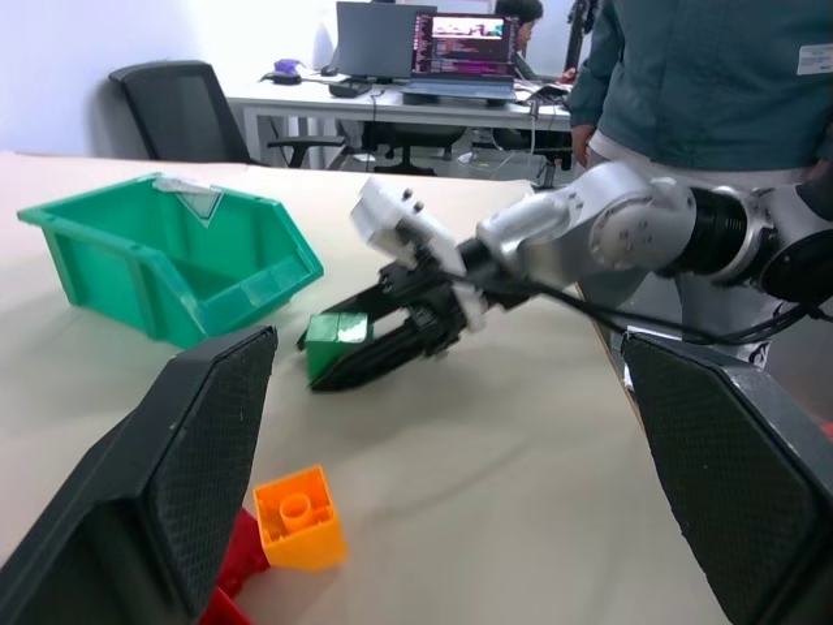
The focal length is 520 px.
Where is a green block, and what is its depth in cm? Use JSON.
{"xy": [333, 332], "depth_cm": 32.1}
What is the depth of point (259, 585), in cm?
20.6
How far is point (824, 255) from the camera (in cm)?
31.4
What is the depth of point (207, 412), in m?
0.069
